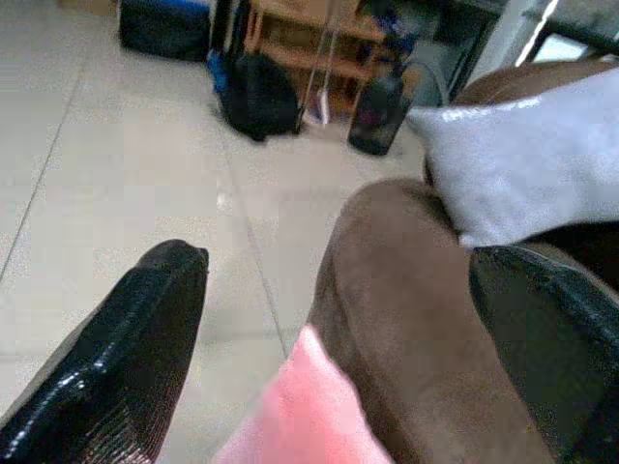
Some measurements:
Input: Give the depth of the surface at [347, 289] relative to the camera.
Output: From the lens, the surface at [347, 289] is about 0.520 metres away.
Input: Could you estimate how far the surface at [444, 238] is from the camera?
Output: The picture puts the surface at [444, 238] at a depth of 0.579 metres.
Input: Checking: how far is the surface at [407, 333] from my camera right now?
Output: From where the picture was taken, the surface at [407, 333] is about 0.447 metres away.
